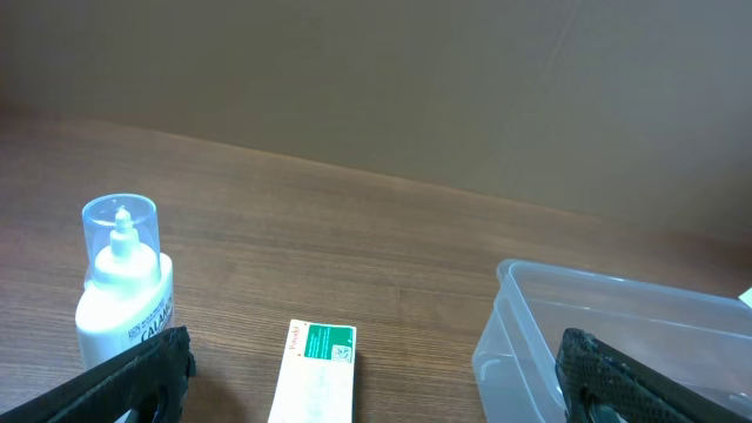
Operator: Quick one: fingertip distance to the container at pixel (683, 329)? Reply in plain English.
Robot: Distance from the fingertips to the container at pixel (683, 329): 0.354 metres.
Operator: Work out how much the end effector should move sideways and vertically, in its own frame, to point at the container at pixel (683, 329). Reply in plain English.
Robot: To line the gripper up with the container at pixel (683, 329) in its own frame, it should move 0.262 metres to the right and 0.160 metres down.
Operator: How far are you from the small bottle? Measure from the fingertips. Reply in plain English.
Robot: Distance from the claw tips to the small bottle is estimated at 0.154 metres.
